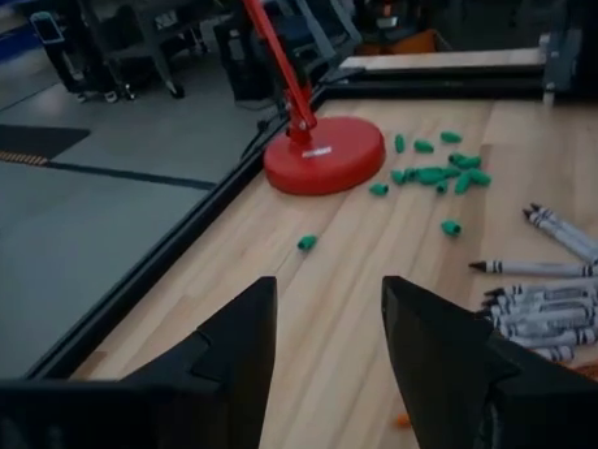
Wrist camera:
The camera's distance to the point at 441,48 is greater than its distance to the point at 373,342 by 221 centimetres.
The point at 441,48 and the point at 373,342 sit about 261 centimetres from each other.
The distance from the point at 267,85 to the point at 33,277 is 189 centimetres.
